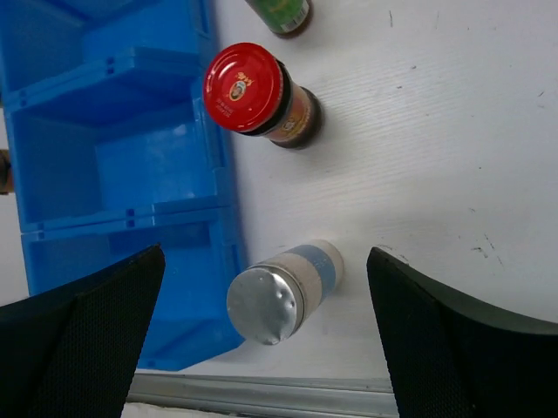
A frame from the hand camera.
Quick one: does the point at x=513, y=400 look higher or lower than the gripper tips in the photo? The point at x=513, y=400 is lower in the photo.
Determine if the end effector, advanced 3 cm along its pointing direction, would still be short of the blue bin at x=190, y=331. yep
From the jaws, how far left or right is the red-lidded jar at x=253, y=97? Just about 1.4 cm to the left.
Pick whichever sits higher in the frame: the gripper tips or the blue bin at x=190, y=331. In the frame, the gripper tips appear higher than the blue bin at x=190, y=331.
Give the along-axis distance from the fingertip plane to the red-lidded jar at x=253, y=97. Around 14.6 cm to go.
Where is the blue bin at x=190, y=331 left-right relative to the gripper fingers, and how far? It's 9.9 cm to the left.
